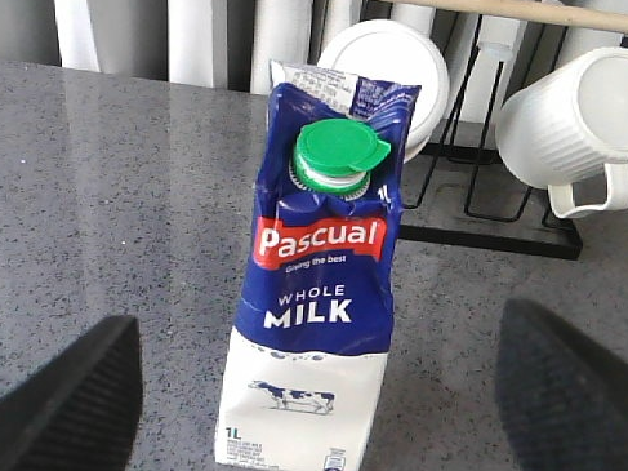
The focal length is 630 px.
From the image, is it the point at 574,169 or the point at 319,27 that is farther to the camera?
the point at 319,27

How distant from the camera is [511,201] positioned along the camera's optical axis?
0.542 m

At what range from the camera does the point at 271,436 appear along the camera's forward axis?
32.0 centimetres

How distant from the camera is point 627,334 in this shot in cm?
44.8

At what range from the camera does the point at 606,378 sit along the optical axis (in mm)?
81

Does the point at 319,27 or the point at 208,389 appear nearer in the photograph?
the point at 208,389

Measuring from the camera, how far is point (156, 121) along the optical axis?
0.586 meters

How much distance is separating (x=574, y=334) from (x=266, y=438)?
25.2 cm

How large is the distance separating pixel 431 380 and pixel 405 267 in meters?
0.098

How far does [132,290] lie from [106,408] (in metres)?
0.347

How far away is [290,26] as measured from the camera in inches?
22.94

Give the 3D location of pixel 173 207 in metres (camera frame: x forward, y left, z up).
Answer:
(0.497, 0.109, 0.022)

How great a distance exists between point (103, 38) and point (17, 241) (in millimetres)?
254

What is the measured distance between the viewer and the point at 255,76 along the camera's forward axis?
638 mm

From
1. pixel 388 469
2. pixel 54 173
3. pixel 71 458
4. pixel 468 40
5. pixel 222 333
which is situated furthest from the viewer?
pixel 468 40

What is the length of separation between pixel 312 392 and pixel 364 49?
217 millimetres

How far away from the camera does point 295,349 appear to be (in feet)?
0.866

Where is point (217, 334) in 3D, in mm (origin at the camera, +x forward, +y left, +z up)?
(408, 61, -62)

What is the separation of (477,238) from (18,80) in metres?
0.455

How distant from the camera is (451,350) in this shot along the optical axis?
41.9 centimetres

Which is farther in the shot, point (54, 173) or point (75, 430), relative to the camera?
point (54, 173)

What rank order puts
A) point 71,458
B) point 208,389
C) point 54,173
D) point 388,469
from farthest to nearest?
1. point 54,173
2. point 208,389
3. point 388,469
4. point 71,458

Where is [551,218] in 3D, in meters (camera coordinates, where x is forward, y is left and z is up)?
(0.529, -0.200, 0.014)
